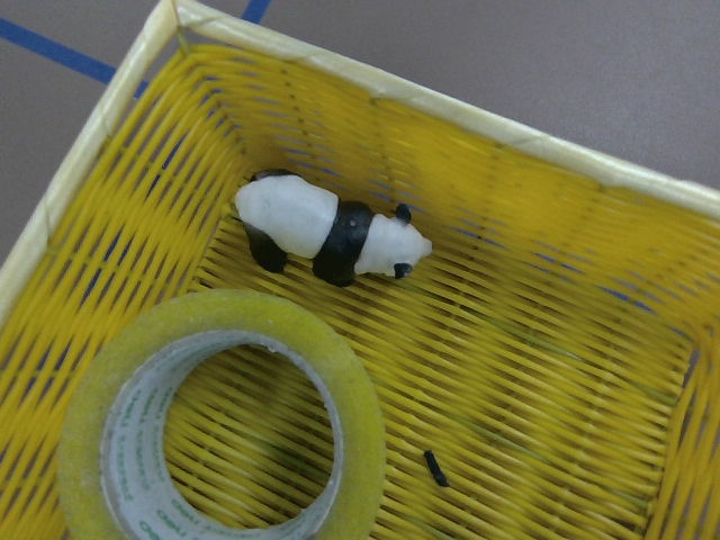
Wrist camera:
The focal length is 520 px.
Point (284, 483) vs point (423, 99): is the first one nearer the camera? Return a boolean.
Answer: false
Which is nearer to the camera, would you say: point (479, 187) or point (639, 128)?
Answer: point (479, 187)
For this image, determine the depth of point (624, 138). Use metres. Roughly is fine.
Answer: 0.26
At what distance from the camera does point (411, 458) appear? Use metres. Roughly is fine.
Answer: 0.23
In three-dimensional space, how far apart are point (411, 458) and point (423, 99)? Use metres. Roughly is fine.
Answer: 0.15
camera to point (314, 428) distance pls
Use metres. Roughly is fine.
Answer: 0.23
